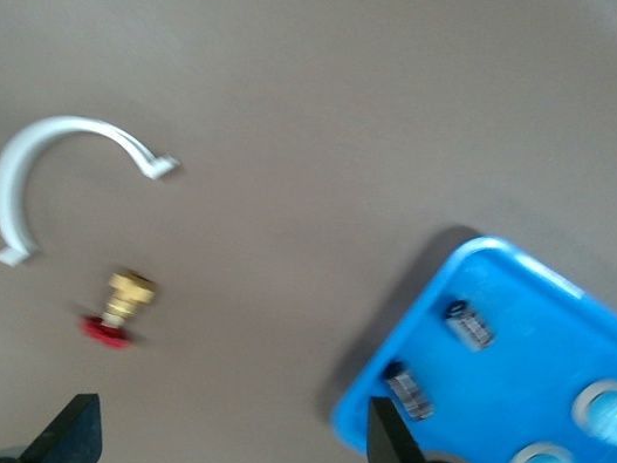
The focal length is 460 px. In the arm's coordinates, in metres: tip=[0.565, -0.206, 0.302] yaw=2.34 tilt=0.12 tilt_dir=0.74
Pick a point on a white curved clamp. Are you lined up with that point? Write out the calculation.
White curved clamp: pixel (18, 156)
Spot straight below the gripper: (253, 247)
Offset right in the image ~ -0.222 m
Offset up in the image ~ 0.097 m
Image right, in the arm's axes = (cos(yaw), sin(yaw)) = (cos(2.34), sin(2.34)) = (-0.696, 0.718)
Image up, in the arm's axes = (-sin(yaw), cos(yaw)) = (-0.718, -0.696)
Move = offset right * image right + offset up * image up = -0.222 * (-0.696, 0.718) + 0.097 * (-0.718, -0.696) = (0.085, -0.227) m
Goal = tip + move = (0.565, -0.206) + (0.085, -0.227) = (0.650, -0.433) m
Length of the move = sqrt(0.085**2 + (-0.227)**2) = 0.242 m
Lined up (within 0.02 m)? 0.242 >= 0.02, so no
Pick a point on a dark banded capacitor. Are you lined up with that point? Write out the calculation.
Dark banded capacitor: pixel (463, 319)
Spot straight below the gripper: (253, 247)
Offset right in the image ~ 0.207 m
Offset up in the image ~ -0.071 m
Image right, in the arm's axes = (cos(yaw), sin(yaw)) = (cos(2.34), sin(2.34)) = (-0.696, 0.718)
Image up, in the arm's axes = (-sin(yaw), cos(yaw)) = (-0.718, -0.696)
Move = offset right * image right + offset up * image up = 0.207 * (-0.696, 0.718) + (-0.071) * (-0.718, -0.696) = (-0.093, 0.198) m
Goal = tip + move = (0.565, -0.206) + (-0.093, 0.198) = (0.472, -0.008) m
Length of the move = sqrt((-0.093)**2 + 0.198**2) = 0.219 m
Lined up (within 0.02 m)? 0.219 >= 0.02, so no
